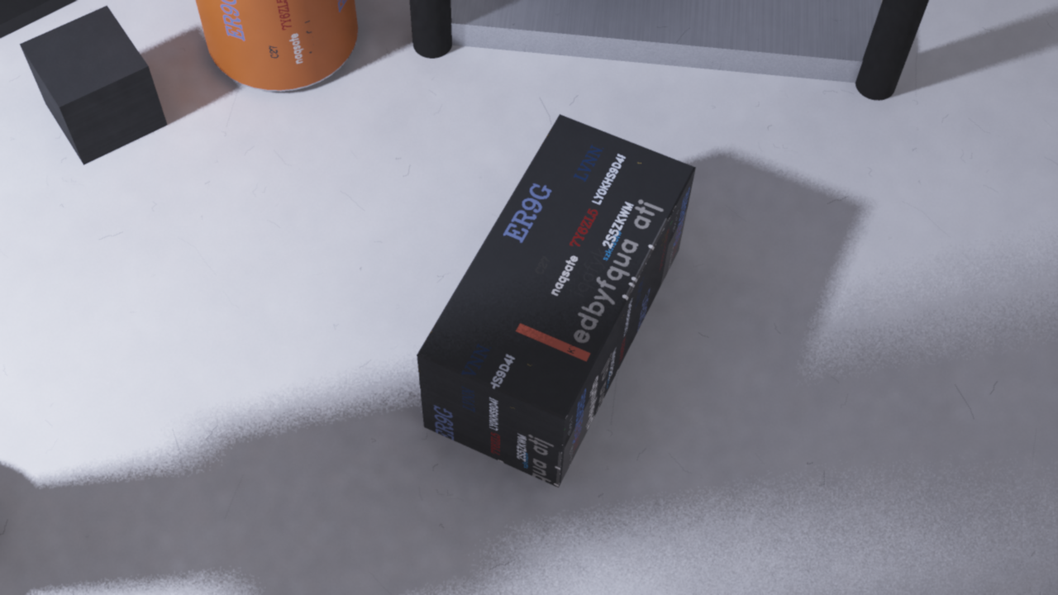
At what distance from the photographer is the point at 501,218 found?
0.571 m

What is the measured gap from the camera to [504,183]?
660mm

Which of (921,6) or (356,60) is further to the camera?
(356,60)

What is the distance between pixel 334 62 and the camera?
681 millimetres

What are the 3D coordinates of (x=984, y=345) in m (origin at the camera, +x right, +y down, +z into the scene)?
(0.199, 0.021, 0.621)

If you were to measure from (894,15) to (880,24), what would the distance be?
0.039ft

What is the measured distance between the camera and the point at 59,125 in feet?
2.184

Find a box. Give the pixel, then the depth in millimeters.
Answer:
[554,299], 552 millimeters

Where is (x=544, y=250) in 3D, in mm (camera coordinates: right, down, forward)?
(6, -19, 564)

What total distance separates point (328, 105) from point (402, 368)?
0.488ft

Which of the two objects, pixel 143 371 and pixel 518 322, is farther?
pixel 143 371

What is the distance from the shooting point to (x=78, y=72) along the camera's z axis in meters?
0.634

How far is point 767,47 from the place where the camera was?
2.246 feet

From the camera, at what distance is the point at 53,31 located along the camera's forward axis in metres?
0.645

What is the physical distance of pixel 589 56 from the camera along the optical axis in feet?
2.292

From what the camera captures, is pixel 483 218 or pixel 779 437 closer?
pixel 779 437

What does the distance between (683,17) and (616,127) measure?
2.63 inches

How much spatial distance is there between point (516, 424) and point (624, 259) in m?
0.078
